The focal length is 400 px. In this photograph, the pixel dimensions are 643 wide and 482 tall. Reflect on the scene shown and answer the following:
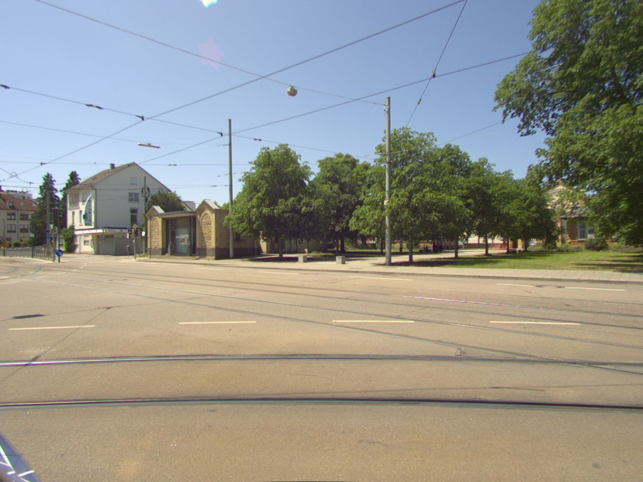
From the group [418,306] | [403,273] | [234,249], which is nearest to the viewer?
[418,306]

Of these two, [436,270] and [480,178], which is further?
[480,178]

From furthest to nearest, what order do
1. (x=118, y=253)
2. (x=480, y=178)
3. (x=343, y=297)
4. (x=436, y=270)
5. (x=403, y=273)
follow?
(x=118, y=253)
(x=480, y=178)
(x=436, y=270)
(x=403, y=273)
(x=343, y=297)

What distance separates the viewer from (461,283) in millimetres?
16290

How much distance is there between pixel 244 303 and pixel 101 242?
5523 centimetres

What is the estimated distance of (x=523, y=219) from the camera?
37433 mm

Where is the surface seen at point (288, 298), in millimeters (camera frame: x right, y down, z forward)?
(-978, 1646, 11818)

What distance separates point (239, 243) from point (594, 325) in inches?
1306

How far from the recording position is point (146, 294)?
508 inches

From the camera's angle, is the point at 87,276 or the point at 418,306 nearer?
the point at 418,306

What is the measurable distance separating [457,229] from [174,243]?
28069mm

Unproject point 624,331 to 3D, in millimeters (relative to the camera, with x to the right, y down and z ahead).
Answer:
(5237, 1521, 7086)

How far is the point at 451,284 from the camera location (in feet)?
51.8

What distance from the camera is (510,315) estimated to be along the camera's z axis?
881 cm

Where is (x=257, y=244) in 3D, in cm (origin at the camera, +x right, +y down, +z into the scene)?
(-636, 35, 3950)

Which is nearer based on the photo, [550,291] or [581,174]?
[550,291]

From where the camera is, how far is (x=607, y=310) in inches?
364

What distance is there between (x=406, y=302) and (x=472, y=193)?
2379 centimetres

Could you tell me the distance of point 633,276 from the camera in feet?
54.2

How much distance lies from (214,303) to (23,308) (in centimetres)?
459

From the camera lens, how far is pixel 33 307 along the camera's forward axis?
10101 mm

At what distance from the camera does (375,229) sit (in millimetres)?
25755

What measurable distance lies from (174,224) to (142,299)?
30.6 m
